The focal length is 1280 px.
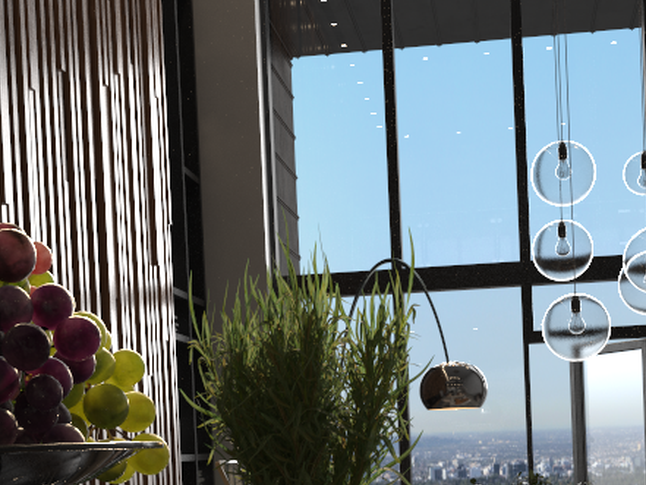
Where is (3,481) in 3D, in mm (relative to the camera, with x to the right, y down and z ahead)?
(-145, 107, 573)

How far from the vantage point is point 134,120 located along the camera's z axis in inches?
267

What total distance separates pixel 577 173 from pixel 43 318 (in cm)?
434

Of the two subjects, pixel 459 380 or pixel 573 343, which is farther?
pixel 459 380

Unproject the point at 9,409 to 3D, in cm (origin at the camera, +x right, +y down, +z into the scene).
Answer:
(-16, 9, 66)

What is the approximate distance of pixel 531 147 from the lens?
8815 millimetres

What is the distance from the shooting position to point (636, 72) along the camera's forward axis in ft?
28.8

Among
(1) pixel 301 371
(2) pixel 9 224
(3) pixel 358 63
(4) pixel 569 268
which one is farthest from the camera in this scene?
(3) pixel 358 63

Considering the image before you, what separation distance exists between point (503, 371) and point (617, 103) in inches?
75.3

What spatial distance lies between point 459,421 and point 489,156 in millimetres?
1788

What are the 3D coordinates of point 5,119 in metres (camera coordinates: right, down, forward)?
(-1.19, -0.45, 4.99)

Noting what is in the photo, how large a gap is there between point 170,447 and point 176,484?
240 mm

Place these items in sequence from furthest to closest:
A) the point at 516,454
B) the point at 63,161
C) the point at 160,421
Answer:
the point at 516,454, the point at 160,421, the point at 63,161

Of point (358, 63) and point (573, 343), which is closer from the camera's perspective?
point (573, 343)

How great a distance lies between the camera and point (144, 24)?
7.10 meters

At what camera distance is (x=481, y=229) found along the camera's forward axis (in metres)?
8.79

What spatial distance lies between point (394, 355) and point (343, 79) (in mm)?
8203

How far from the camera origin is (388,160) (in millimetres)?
8840

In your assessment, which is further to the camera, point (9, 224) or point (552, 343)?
point (552, 343)

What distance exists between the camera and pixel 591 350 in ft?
14.7

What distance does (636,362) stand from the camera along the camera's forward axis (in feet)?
28.3

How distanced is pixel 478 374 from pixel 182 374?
280cm

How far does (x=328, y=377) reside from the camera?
0.91m
